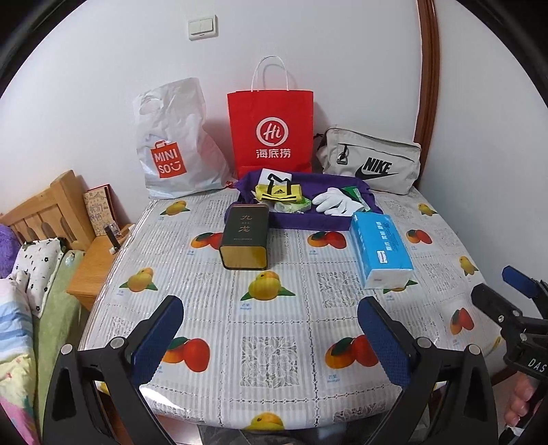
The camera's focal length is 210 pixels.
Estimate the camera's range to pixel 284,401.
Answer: 8.2 inches.
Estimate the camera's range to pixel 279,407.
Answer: 8.0 inches.
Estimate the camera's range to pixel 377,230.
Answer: 14.2 inches.
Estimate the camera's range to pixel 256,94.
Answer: 17.7 inches.
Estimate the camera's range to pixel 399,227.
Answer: 17.9 inches.
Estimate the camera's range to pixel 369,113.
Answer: 23.4 inches.
